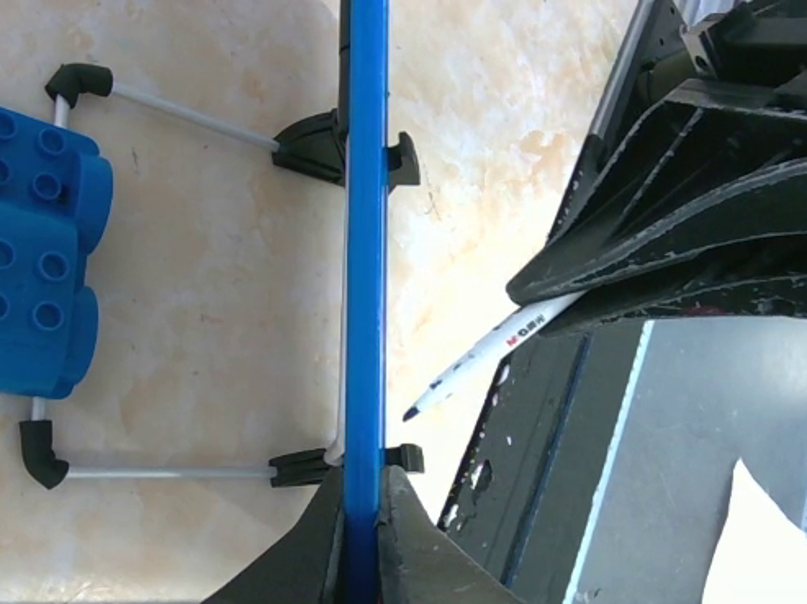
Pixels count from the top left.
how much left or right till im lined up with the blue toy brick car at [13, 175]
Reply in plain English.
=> The side-to-side move that centers the gripper on the blue toy brick car is 4.5 in to the left.
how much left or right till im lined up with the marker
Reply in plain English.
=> The side-to-side move that centers the gripper on the marker is 2.2 in to the right.
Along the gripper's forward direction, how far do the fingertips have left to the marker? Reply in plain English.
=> The along-axis distance from the fingertips to the marker works out to 3.7 in.
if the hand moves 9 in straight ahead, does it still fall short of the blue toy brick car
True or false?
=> false
